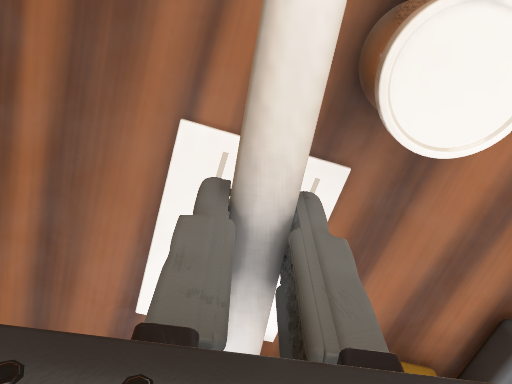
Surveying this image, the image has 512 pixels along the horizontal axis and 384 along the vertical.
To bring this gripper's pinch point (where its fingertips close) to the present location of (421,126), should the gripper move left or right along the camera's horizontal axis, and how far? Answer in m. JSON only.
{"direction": "right", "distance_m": 0.099}

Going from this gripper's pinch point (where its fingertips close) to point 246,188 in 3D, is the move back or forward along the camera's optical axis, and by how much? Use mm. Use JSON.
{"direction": "back", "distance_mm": 30}

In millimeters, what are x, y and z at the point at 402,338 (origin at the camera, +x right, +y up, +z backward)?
(149, -149, -413)

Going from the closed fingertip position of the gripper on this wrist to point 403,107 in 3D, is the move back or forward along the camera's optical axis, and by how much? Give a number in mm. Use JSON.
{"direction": "forward", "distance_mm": 83}

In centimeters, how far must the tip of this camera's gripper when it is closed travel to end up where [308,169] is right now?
17.8

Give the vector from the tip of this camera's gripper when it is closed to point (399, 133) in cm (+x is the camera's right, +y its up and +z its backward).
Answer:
(8.6, 4.4, -8.8)

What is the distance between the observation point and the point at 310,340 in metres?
0.086

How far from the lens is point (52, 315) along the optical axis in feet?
1.286

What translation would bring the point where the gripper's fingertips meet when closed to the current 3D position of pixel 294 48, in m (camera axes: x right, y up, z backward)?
(0.010, 0.046, 0.049)

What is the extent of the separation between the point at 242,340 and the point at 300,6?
112mm

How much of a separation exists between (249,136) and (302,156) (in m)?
0.017

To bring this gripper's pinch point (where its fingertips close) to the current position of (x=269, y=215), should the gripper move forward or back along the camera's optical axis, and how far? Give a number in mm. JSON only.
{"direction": "back", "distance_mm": 28}

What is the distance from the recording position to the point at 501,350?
386mm

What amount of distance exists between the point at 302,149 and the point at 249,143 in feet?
0.051

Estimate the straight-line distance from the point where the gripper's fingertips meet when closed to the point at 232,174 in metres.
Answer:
0.174

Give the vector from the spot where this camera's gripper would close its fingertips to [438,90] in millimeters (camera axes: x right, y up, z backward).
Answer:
(105, 68, -79)

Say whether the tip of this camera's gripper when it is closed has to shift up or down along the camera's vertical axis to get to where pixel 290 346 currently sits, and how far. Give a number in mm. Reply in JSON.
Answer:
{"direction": "down", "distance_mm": 33}

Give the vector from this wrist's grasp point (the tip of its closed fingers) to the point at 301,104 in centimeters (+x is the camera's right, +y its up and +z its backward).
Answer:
(1.3, 3.3, 4.2)

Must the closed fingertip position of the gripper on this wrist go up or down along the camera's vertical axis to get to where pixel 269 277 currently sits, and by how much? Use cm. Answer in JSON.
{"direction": "down", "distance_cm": 1.9}

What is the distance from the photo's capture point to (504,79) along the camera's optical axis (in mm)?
230
